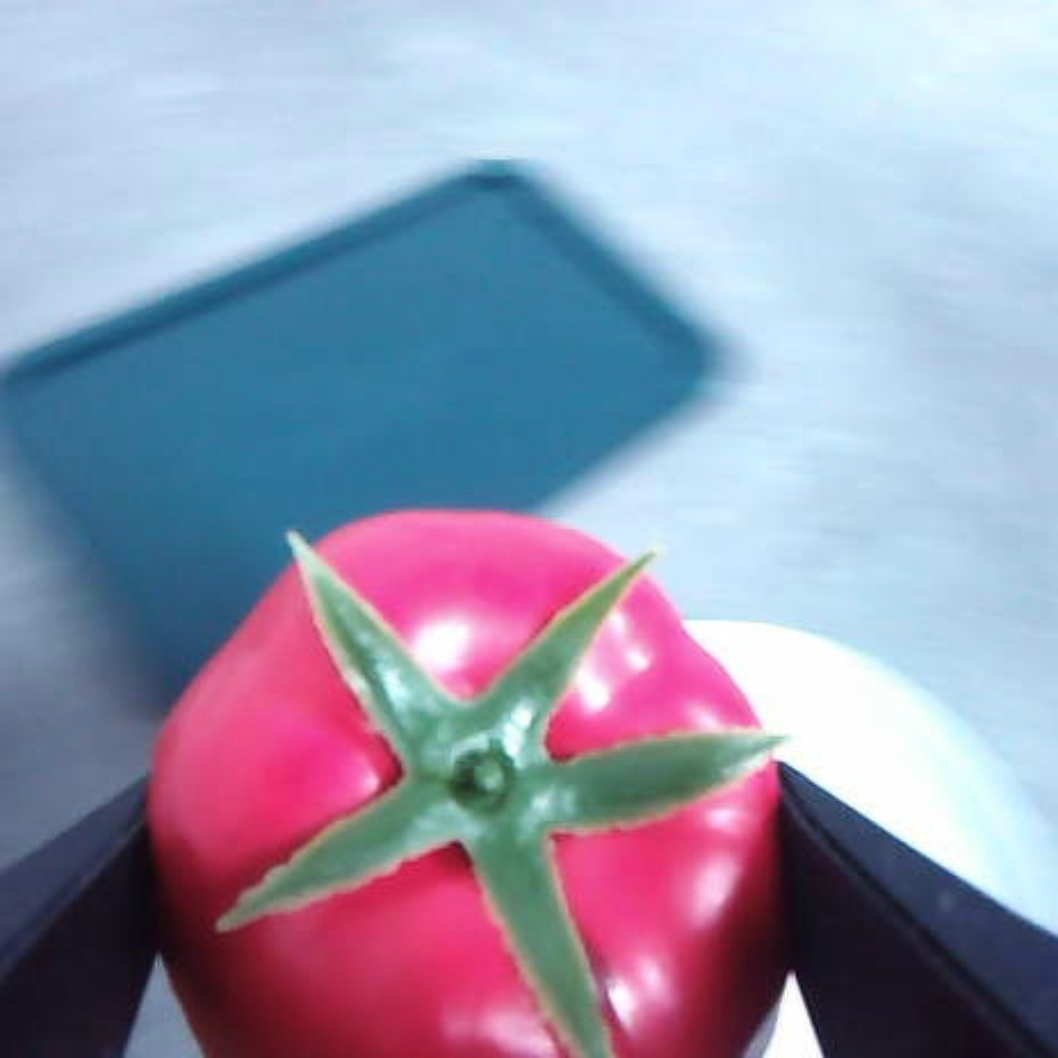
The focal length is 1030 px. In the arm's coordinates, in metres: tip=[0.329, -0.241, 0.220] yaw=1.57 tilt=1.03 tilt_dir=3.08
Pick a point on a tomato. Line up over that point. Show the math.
Tomato: at (468, 915)
Going straight down, the gripper lands at: (481, 797)
Gap right in the image ≈ -0.003 m
Gap up in the image ≈ -0.018 m
Image right, in the arm's axes = (cos(yaw), sin(yaw)) = (cos(1.57), sin(1.57)) = (0.001, 1.000)
Image up, in the arm's axes = (-sin(yaw), cos(yaw)) = (-1.000, 0.001)
Move = gap right * image right + gap up * image up = -0.003 * (0.001, 1.000) + (-0.018) * (-1.000, 0.001) = (0.018, -0.003) m
New position = tip + move = (0.329, -0.241) + (0.018, -0.003) = (0.347, -0.244) m
Distance to move = sqrt(0.018^2 + (-0.003)^2) = 0.018 m
Lined up before moving (within 0.02 m)? 0.018 < 0.02, so yes
